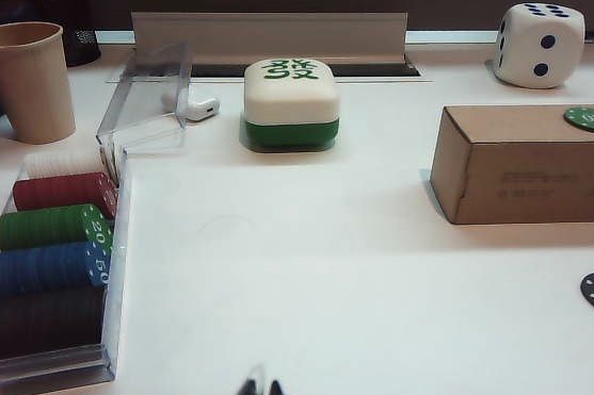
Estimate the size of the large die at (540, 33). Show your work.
True span ≈ 9.9 cm
Endpoints: (533, 87), (545, 4)
Span in pixels = √((545 - 533)² + (87 - 4)²) = 84 px
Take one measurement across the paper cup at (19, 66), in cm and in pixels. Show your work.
True span ≈ 10.7 cm
Endpoints: (14, 24), (29, 142)
Span in pixels = √((29 - 14)² + (142 - 24)²) = 119 px
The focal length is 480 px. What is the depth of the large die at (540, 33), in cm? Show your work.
Distance from the camera = focal length × true span / span in pixels = 480 × 9.9 / 84 = 56.6 cm
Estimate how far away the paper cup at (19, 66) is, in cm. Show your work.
Distance from the camera = focal length × true span / span in pixels = 480 × 10.7 / 119 = 43.2 cm
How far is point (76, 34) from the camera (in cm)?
61.9
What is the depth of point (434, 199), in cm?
38.8
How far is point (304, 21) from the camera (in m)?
0.66
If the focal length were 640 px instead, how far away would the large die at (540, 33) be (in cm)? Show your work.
Distance from the camera = focal length × true span / span in pixels = 640 × 9.9 / 84 = 75.4 cm
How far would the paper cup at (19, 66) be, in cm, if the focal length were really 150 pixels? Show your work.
Distance from the camera = focal length × true span / span in pixels = 150 × 10.7 / 119 = 13.5 cm
